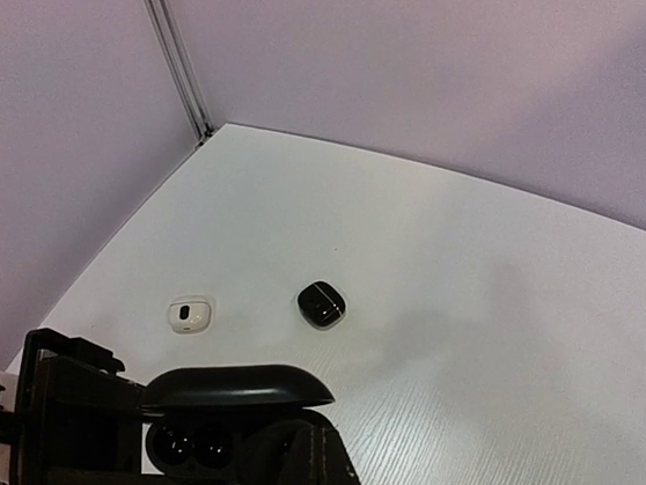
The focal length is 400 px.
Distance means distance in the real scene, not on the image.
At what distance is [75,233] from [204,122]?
0.348 m

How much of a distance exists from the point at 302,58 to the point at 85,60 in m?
0.351

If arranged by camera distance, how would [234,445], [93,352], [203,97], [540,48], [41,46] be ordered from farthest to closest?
[203,97] → [41,46] → [540,48] → [93,352] → [234,445]

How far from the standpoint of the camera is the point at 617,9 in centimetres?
29.4

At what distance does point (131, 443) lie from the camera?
15.9 cm

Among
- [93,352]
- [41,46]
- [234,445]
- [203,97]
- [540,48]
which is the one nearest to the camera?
[234,445]

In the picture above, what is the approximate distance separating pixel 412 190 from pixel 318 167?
15.6cm

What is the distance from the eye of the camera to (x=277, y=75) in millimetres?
604

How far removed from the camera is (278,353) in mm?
429

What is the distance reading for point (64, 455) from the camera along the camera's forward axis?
0.124m

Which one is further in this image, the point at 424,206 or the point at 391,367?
the point at 424,206

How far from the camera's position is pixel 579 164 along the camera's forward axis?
0.464m

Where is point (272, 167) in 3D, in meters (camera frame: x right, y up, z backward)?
(-0.083, 0.124, -0.641)

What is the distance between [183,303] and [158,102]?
426 mm

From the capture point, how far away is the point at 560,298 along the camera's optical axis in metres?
0.418

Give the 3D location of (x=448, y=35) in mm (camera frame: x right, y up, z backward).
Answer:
(157, 257, -429)

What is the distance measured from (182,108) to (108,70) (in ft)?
0.659

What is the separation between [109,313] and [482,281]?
498 mm

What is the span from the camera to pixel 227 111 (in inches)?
28.57

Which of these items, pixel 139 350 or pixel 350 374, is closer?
pixel 350 374

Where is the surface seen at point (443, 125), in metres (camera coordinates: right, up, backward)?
(0.175, 0.168, -0.535)

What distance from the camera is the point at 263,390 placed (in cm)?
11.2

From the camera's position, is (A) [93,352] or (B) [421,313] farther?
(B) [421,313]
